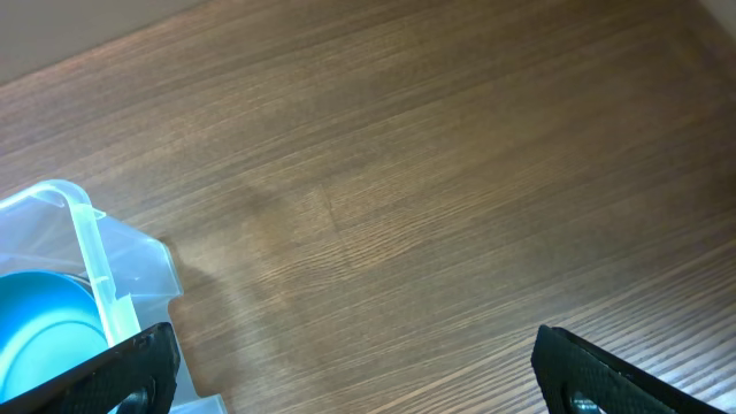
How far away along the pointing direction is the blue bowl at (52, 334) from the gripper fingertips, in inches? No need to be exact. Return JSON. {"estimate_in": 8}
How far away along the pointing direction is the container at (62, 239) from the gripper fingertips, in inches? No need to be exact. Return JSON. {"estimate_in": 8}
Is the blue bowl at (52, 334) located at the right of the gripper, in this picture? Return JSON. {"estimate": false}
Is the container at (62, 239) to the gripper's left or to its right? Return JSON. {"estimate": "left"}
